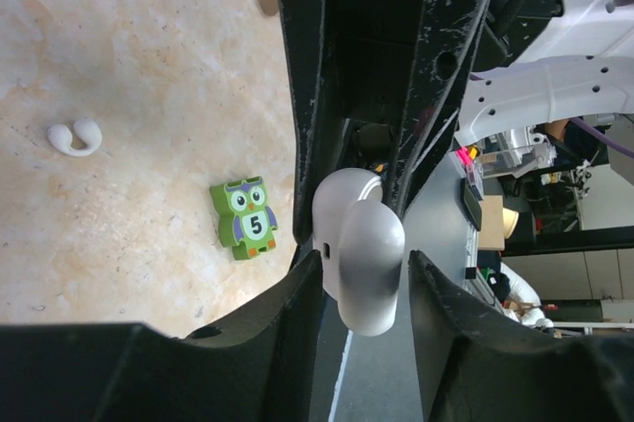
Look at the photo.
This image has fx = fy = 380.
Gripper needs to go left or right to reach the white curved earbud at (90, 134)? From what I can see, left.
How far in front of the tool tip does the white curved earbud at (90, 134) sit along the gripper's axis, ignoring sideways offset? Estimated 0.113 meters.
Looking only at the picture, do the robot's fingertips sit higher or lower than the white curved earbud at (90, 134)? In the picture, the robot's fingertips appear lower than the white curved earbud at (90, 134).
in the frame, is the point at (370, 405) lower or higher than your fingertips The point at (370, 405) is lower in the frame.
